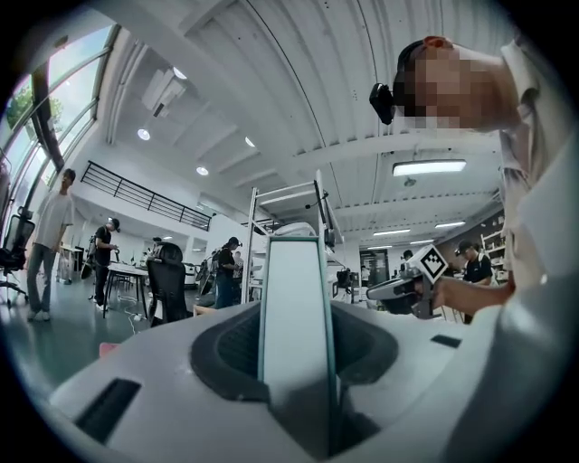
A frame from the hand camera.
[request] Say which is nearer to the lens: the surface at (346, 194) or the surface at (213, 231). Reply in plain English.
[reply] Of the surface at (346, 194) and the surface at (213, 231), the lower depth value goes to the surface at (346, 194).
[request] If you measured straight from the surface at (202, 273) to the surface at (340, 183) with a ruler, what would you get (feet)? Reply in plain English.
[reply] The surface at (340, 183) lies at a distance from the surface at (202, 273) of about 17.8 ft.
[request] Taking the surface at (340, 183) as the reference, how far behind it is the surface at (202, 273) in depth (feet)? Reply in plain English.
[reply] Along the viewing axis, the surface at (202, 273) lies beyond the surface at (340, 183) by 6.9 ft.
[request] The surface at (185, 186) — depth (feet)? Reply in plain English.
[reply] The depth of the surface at (185, 186) is 17.0 ft.
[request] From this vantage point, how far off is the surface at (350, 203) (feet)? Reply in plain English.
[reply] From the lens, the surface at (350, 203) is about 10.3 ft away.
